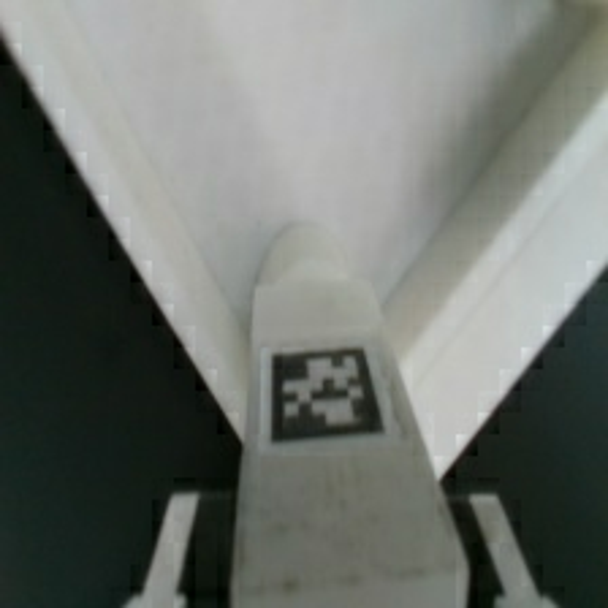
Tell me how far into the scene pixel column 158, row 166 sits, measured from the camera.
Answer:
13.6 cm
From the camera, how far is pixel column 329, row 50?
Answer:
13.5 cm
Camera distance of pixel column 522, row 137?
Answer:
14.1 cm
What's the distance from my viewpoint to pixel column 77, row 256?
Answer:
13.9 cm
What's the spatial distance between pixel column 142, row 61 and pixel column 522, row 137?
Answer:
12.1 cm
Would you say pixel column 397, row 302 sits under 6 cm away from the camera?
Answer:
nope
